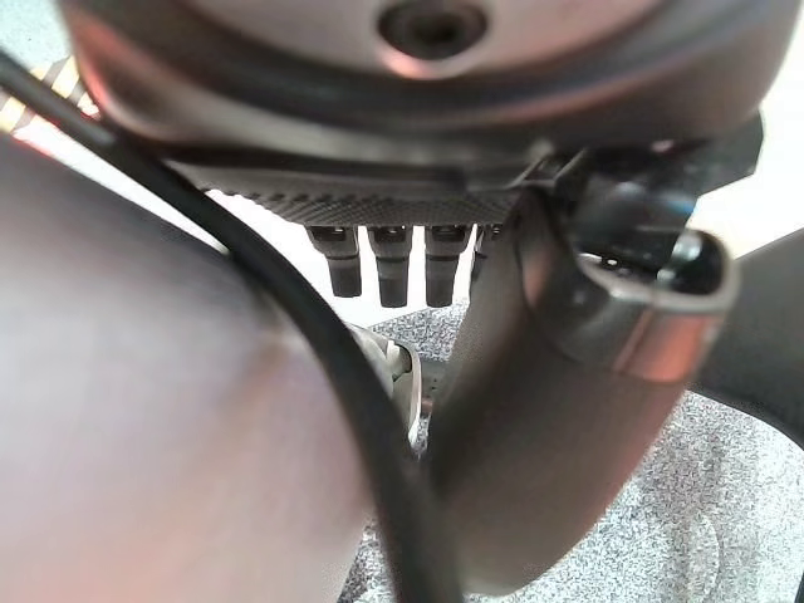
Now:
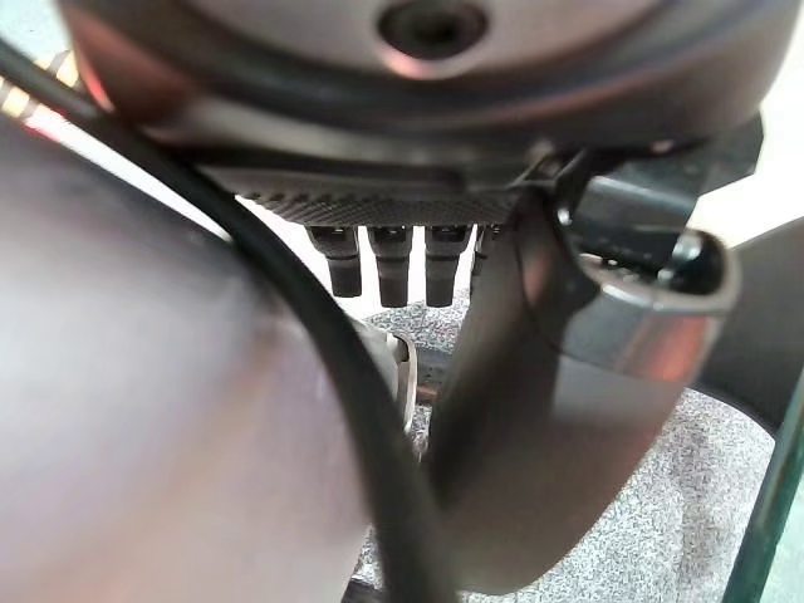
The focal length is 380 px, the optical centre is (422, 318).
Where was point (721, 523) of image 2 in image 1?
[745, 541]
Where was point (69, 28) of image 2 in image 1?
on the gripper
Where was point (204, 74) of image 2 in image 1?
on the gripper
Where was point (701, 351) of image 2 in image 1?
on the gripper
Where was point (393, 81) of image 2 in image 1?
on the gripper
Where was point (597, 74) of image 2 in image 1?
on the gripper
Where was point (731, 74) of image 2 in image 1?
on the gripper
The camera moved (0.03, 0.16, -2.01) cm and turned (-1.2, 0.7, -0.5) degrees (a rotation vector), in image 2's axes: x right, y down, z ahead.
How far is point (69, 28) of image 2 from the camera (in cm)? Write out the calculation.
In image 1: it moves with the camera, so can't triangulate
Estimated depth ≈ 4.3 cm
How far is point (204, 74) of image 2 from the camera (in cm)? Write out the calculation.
In image 1: it moves with the camera, so can't triangulate
Estimated depth ≈ 4.7 cm
